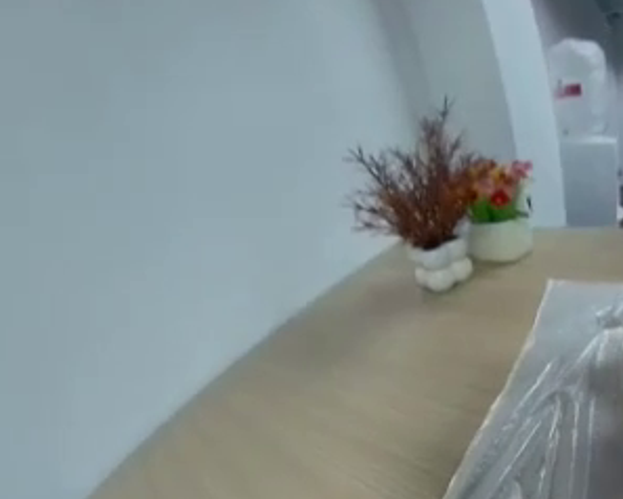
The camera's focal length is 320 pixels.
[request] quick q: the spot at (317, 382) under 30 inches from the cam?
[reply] yes
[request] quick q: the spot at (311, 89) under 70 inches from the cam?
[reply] yes
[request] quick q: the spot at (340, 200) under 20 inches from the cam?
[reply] no
